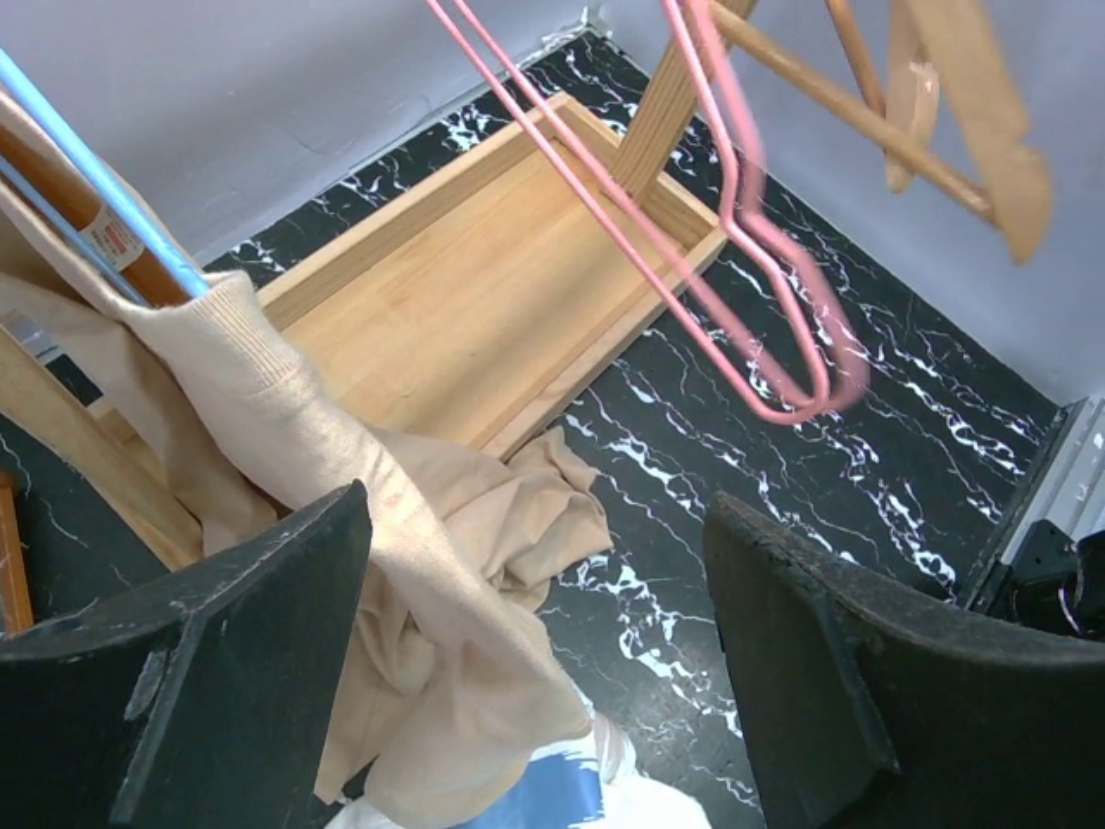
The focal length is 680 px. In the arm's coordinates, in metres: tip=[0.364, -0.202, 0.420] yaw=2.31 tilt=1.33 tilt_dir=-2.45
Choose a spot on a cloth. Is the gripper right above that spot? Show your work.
Cloth: at (451, 674)
Spot straight below the gripper: (423, 668)
Gap right in the image ≈ -0.006 m (measured in the arm's xy plane; from this camera angle, the point appears right of the landing spot)
Gap up in the image ≈ -0.028 m
Image right, in the arm's axes = (cos(yaw), sin(yaw)) = (cos(2.31), sin(2.31)) = (-0.674, 0.739)
Image up, in the arm's axes = (-sin(yaw), cos(yaw)) = (-0.739, -0.674)
Move = gap right * image right + gap up * image up = -0.006 * (-0.674, 0.739) + (-0.028) * (-0.739, -0.674) = (0.025, 0.014) m
Goal = tip + move = (0.364, -0.202) + (0.025, 0.014) = (0.389, -0.188) m
Length of the move = sqrt(0.025^2 + 0.014^2) = 0.029 m
Lined up (within 0.02 m)? 0.029 >= 0.02, so no
